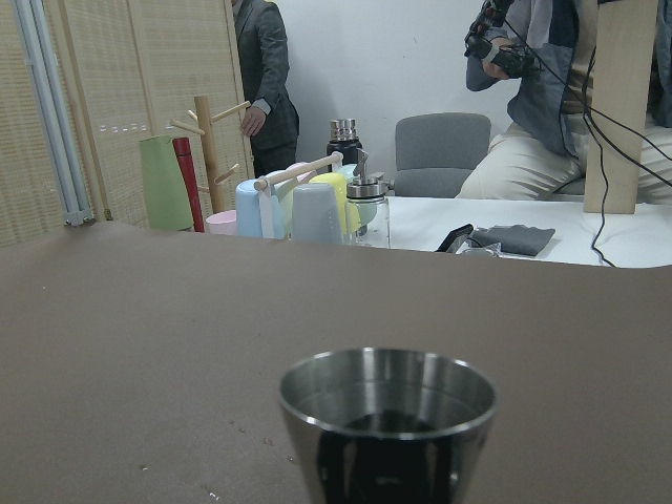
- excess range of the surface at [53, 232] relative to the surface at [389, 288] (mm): 305
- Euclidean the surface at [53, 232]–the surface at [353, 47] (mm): 1983
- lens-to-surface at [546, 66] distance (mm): 1308
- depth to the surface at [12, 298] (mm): 519
